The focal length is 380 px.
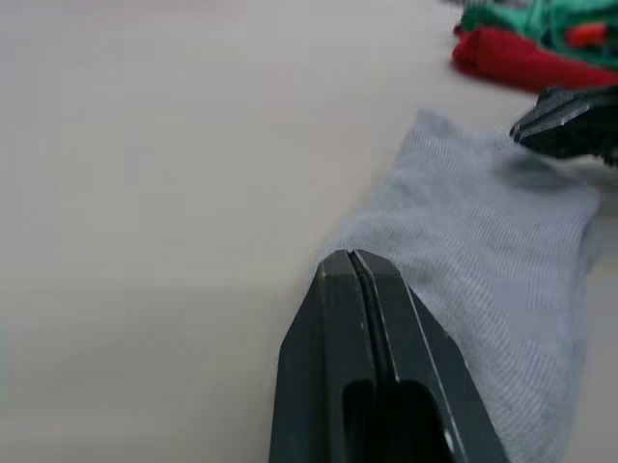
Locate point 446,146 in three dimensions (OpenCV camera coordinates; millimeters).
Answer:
(68, -42, 185)

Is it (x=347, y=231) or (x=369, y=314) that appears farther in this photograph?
(x=347, y=231)

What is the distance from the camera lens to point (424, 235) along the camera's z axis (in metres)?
0.12

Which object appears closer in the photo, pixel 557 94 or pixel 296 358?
pixel 296 358

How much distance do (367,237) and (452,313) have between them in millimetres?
34

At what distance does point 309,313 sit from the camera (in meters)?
0.07

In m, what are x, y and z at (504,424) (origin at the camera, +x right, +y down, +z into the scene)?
(0.040, 0.039, 0.075)

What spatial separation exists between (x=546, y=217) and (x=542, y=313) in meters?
0.06

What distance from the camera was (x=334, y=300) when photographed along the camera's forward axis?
0.222 feet

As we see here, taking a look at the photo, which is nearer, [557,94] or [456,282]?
[456,282]

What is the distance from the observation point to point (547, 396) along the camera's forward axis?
8.2 cm

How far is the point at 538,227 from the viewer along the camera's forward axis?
143 millimetres

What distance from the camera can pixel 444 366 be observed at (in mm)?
60

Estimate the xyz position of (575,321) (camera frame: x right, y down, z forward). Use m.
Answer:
(0.079, 0.027, 0.111)

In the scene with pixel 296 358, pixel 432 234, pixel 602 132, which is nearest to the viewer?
pixel 296 358

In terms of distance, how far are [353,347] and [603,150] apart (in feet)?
0.65

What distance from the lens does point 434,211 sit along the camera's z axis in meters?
0.14

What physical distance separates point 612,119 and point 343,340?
19.4cm

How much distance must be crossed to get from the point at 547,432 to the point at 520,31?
17.79 inches

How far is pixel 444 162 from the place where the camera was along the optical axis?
17.6cm

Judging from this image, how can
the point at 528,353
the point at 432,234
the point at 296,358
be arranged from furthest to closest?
the point at 432,234
the point at 528,353
the point at 296,358

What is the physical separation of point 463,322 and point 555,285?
1.83 inches

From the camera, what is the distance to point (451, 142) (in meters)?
0.19
